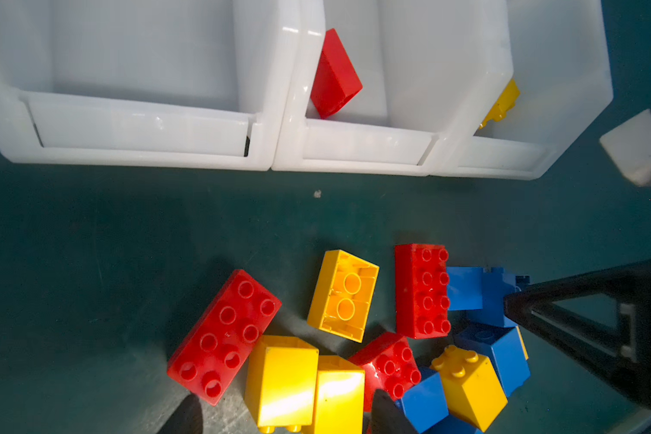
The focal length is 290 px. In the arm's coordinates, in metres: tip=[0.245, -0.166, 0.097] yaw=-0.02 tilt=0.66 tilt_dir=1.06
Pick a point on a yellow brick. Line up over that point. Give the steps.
Yellow brick: at (346, 286)
Spot straight below the gripper: (238, 340)
Gap right in the picture ≈ 0.069 m
Gap up in the picture ≈ 0.025 m
Picture right, in the arm's axes = (cos(yaw), sin(yaw)) = (cos(-0.02), sin(-0.02)) = (1.000, -0.020)
Picture up, in the arm's axes = (-sin(yaw), cos(yaw)) = (0.020, 1.000)
Move = gap right × picture right + gap up × picture up = 0.069 × (1.000, -0.020) + 0.025 × (0.020, 1.000) = (0.070, 0.024) m
Goal = tip + move = (0.245, -0.166) + (0.070, 0.024) = (0.315, -0.142) m
Length of the move = √(0.070² + 0.024²) = 0.074 m
Already lined up (within 0.02 m)? 0.074 ≥ 0.02, so no
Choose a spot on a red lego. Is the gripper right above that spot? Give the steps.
Red lego: at (207, 359)
Spot straight below the gripper: (238, 340)
Gap right in the picture ≈ -0.016 m
Gap up in the picture ≈ -0.008 m
Picture right, in the arm's axes = (cos(yaw), sin(yaw)) = (cos(-0.02), sin(-0.02)) = (1.000, -0.020)
Picture up, in the arm's axes = (-sin(yaw), cos(yaw)) = (0.020, 1.000)
Move = gap right × picture right + gap up × picture up = -0.016 × (1.000, -0.020) + (-0.008) × (0.020, 1.000) = (-0.016, -0.008) m
Goal = tip + move = (0.245, -0.166) + (-0.016, -0.008) = (0.229, -0.174) m
Length of the move = √((-0.016)² + (-0.008)²) = 0.018 m
Lined up (within 0.02 m)? 0.018 < 0.02, so yes
